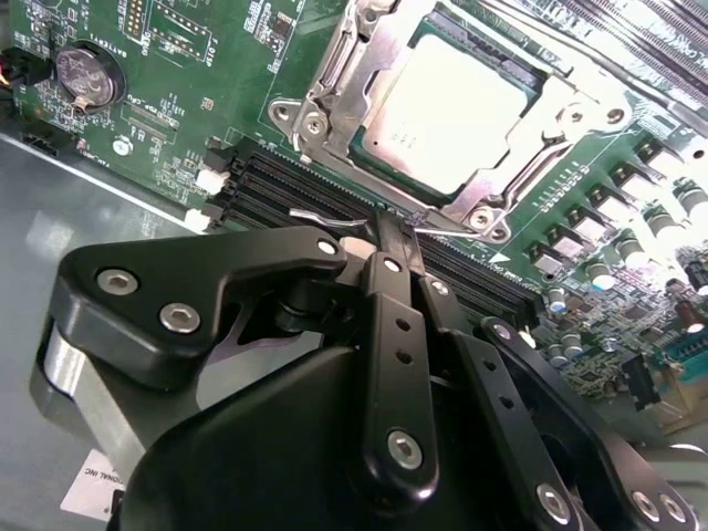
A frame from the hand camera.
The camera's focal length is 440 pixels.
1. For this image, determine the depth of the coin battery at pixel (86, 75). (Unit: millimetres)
151 millimetres
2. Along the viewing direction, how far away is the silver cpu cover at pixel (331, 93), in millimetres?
143 millimetres
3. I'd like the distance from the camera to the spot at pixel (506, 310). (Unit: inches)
7.6 inches
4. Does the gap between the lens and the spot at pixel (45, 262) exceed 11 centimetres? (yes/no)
Yes
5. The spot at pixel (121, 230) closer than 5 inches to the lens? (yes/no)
No
